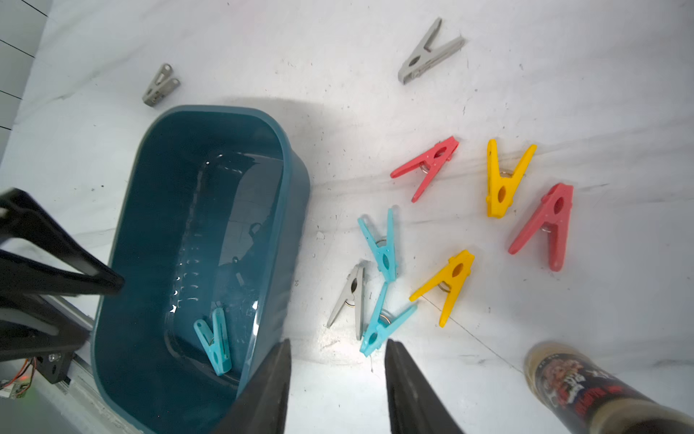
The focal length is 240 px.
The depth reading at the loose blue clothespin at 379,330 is 0.196 m.
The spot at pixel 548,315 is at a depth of 0.170 m.
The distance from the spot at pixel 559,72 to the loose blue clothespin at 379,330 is 0.233 m.
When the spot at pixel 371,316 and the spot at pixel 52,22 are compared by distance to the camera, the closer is the spot at pixel 371,316.
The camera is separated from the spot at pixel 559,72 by 0.186 m.
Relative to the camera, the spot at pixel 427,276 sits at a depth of 0.197 m.
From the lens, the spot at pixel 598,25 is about 0.182 m away.
